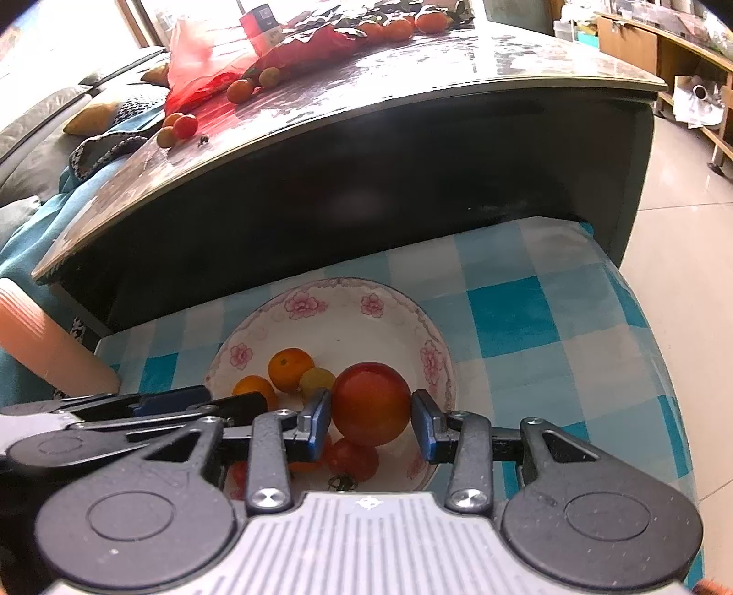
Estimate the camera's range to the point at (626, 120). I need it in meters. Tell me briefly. I'd say 0.167 m.
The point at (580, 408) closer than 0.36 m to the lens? yes
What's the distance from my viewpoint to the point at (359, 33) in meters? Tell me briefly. About 0.320 m from the camera.
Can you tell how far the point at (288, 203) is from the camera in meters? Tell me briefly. The depth is 0.238 m.
